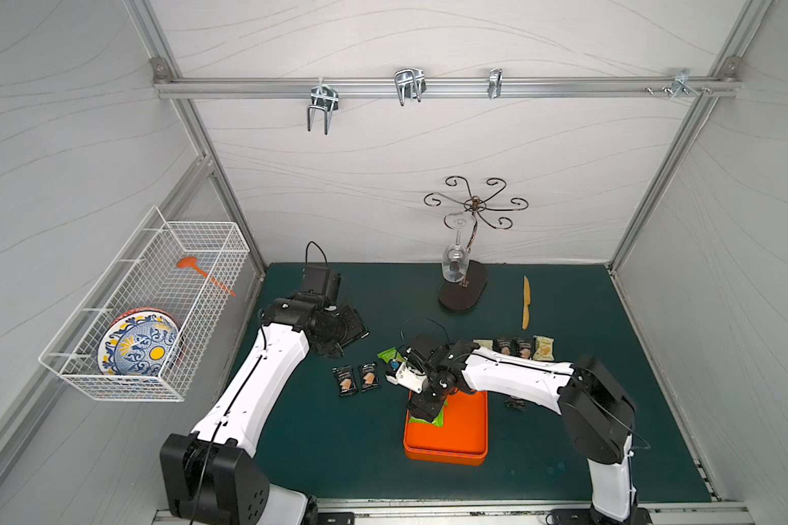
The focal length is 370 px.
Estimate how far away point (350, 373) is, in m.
0.973
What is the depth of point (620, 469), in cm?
55.5
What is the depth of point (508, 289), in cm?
117.8
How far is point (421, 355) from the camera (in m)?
0.711
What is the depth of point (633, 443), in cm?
56.5
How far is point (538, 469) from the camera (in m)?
0.829
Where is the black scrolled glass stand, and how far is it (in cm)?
(461, 296), 115.5 cm
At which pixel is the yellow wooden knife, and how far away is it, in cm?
(526, 293), 116.5 cm
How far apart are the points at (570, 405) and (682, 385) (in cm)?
69.8
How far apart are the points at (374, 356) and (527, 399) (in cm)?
53.4
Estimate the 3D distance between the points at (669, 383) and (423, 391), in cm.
71.1
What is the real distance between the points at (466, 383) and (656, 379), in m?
0.643
